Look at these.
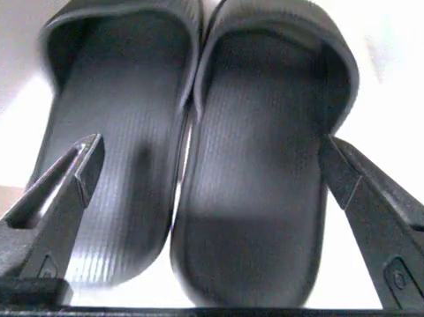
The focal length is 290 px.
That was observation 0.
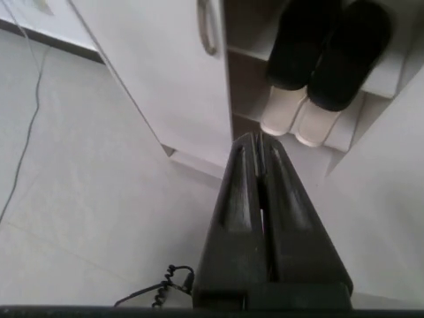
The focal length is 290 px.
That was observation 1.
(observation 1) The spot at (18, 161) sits one hundred twenty-three centimetres from the camera.
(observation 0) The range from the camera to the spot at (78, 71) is nineteen centimetres.
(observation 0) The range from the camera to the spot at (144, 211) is seventeen centimetres.
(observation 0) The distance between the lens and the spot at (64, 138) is seventeen centimetres.
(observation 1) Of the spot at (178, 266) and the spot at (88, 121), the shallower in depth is the spot at (178, 266).
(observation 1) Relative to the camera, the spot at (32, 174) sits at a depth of one hundred twenty centimetres.
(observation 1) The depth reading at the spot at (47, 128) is one hundred twenty-five centimetres.
